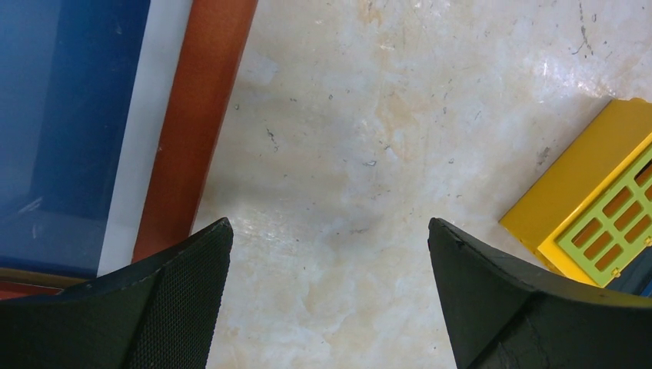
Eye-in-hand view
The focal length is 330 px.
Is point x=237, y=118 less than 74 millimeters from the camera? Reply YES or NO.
NO
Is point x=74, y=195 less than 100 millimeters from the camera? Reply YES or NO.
NO
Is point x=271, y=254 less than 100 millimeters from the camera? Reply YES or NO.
NO
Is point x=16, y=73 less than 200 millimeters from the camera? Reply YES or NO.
YES
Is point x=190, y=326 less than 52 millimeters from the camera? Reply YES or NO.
NO
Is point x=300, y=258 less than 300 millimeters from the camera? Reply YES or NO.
YES
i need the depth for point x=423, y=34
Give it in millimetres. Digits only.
157
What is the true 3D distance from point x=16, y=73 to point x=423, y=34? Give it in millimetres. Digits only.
168
